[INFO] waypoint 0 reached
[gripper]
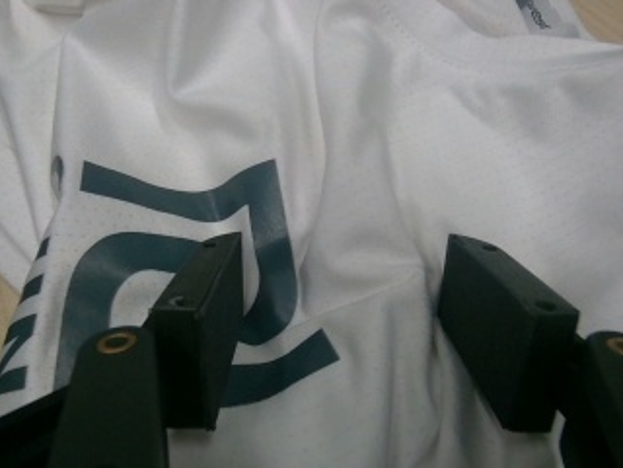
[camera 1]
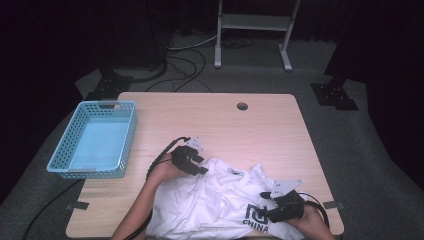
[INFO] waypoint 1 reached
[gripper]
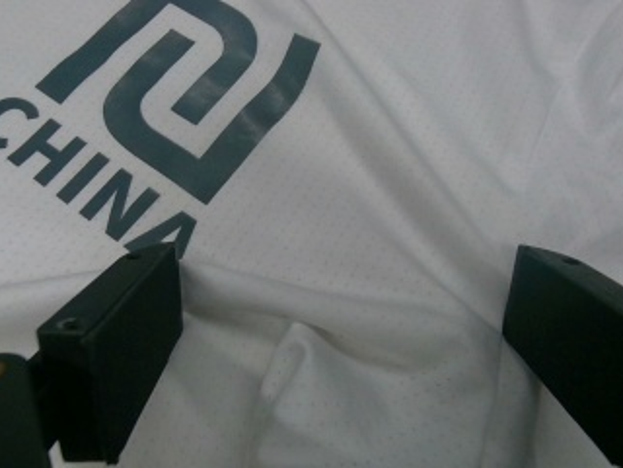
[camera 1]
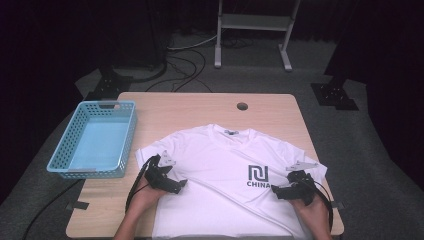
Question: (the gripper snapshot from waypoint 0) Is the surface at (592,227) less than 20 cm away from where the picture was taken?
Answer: yes

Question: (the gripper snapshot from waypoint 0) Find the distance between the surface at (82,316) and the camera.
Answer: Around 10.1 cm.

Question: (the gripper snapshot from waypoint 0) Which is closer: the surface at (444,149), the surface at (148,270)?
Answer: That would be the surface at (148,270).

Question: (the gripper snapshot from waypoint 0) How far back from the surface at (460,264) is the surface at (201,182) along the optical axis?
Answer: Around 3.7 cm, I think.

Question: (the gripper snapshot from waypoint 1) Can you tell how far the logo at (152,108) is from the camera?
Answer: Maybe 13.0 cm.

